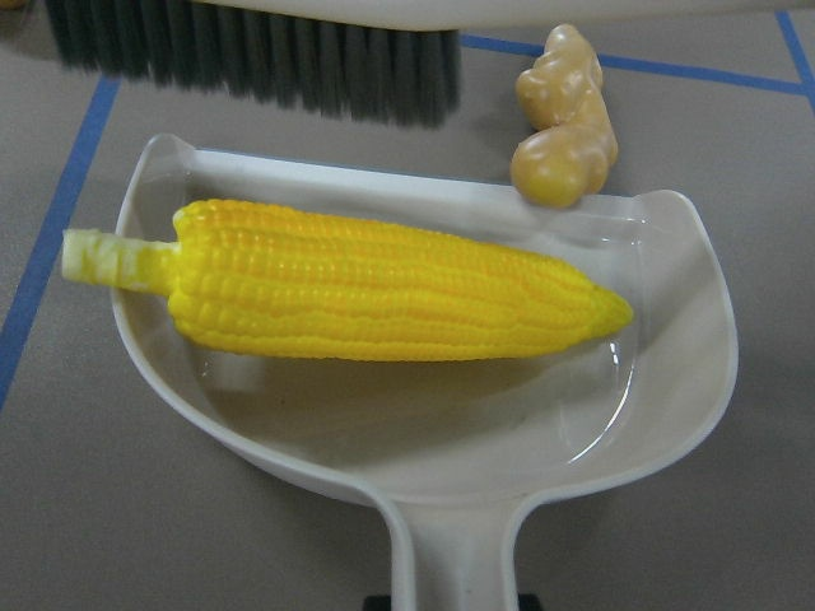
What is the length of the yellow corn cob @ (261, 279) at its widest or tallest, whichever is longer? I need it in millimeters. 209
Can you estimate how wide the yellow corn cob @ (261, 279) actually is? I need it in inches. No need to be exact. 2
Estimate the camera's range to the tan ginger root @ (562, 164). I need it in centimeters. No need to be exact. 26
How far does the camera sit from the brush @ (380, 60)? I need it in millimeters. 164
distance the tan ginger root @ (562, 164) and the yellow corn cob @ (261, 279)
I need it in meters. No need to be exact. 0.15
